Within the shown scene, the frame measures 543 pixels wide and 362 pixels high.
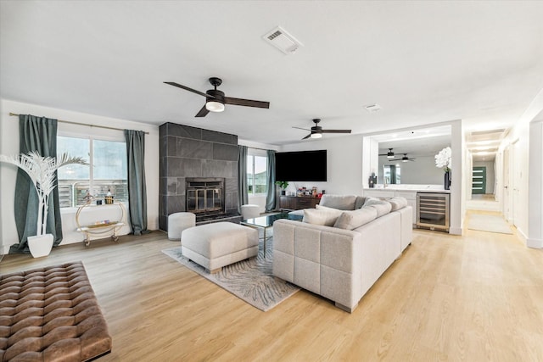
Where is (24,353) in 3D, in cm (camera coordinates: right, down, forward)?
(-120, 83, 107)

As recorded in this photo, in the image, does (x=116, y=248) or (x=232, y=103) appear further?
(x=116, y=248)

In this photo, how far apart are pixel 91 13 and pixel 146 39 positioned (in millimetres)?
387

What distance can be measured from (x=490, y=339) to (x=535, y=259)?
8.87 feet

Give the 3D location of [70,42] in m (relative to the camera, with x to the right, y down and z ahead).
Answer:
(-1.83, -1.26, 2.02)

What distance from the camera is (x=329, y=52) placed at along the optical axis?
2.16 metres

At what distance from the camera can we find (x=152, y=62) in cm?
236

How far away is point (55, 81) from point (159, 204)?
2.98 metres

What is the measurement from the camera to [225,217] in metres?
5.52

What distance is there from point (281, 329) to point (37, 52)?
11.4 ft

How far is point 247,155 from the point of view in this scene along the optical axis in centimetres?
718

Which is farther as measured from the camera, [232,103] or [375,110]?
[375,110]

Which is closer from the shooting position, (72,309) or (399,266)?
(72,309)

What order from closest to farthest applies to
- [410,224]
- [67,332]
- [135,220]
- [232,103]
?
1. [67,332]
2. [232,103]
3. [410,224]
4. [135,220]

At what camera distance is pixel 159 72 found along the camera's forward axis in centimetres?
258

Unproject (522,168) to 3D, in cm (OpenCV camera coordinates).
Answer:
(507, -26, 448)

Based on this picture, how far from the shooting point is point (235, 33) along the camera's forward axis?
1.89 m

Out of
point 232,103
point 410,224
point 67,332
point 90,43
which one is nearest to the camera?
point 67,332

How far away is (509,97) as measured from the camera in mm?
3320

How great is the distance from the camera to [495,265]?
3055 mm

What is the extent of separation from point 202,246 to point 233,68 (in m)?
2.20

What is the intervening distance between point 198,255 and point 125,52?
7.99ft

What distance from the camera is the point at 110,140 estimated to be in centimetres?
457
